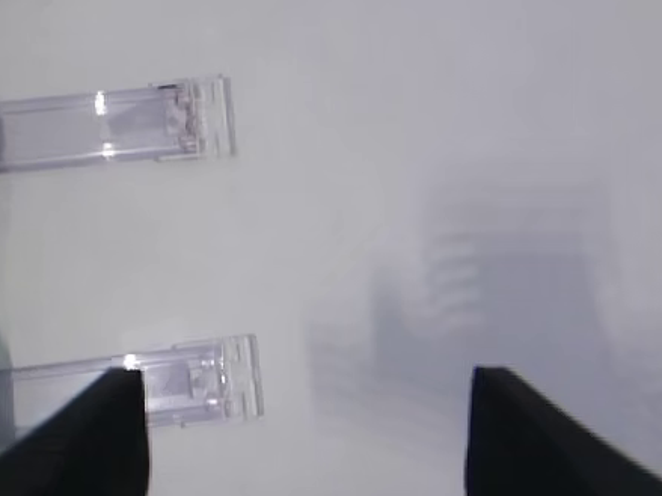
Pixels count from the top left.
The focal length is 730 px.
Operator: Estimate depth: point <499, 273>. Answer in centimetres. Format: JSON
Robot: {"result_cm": 34.7}
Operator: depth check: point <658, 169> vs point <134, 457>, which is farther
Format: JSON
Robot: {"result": "point <658, 169>"}
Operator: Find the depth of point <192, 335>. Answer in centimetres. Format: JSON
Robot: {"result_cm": 34.1}
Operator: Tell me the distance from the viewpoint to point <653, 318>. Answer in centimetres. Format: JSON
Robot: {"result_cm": 34.6}
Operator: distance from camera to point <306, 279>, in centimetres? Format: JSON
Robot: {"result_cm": 34.5}
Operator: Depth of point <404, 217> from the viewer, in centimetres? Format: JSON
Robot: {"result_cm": 34.8}
